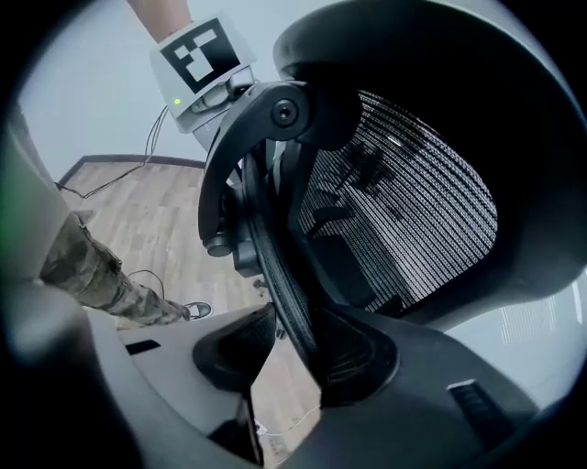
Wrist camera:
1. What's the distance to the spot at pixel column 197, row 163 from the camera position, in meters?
1.379 m
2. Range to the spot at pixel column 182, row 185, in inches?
44.6 in
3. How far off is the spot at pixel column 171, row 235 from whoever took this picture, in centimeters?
83.0 cm
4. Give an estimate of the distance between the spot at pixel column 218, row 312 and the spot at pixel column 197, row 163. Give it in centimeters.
166.1 cm
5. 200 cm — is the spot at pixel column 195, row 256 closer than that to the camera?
yes
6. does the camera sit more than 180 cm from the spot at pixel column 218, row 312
no
